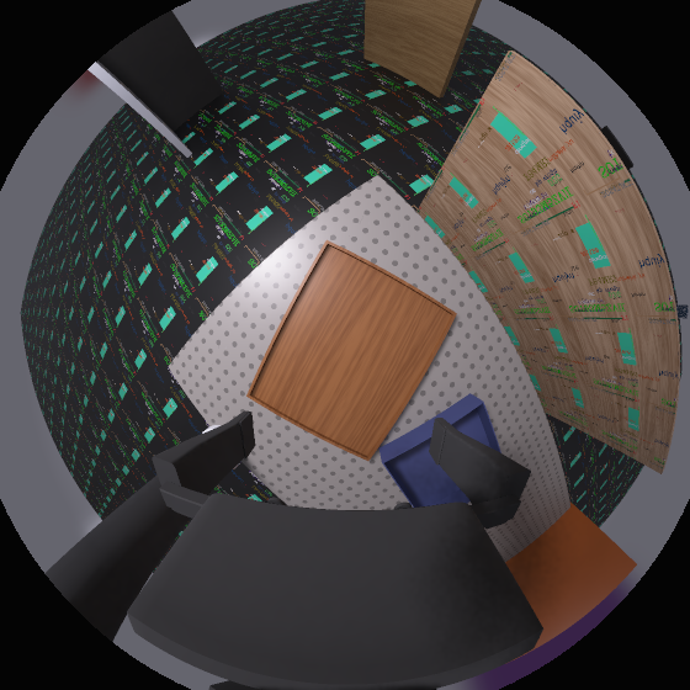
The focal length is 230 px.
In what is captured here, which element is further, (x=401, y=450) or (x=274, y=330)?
(x=274, y=330)

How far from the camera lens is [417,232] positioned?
0.332 meters

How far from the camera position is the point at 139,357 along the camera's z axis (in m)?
1.063

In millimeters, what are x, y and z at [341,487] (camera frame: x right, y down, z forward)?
(-6, 259, 374)

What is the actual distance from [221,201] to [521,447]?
1547 mm

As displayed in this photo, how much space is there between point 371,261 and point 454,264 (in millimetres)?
135

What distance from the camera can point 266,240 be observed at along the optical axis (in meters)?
0.984

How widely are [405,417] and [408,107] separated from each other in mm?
1682

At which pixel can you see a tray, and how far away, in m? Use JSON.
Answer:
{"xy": [350, 351], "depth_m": 0.349}

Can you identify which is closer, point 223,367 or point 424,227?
point 424,227

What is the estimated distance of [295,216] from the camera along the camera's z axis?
97.0 centimetres

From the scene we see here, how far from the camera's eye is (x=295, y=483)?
0.377 m

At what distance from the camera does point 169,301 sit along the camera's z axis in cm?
102.5

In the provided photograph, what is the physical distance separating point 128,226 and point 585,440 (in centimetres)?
373.4

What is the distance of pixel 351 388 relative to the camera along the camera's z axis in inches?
13.94

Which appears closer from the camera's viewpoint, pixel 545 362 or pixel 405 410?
pixel 405 410

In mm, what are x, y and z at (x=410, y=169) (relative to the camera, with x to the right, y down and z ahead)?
(334, -890, 926)

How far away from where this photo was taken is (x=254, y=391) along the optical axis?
1.182ft
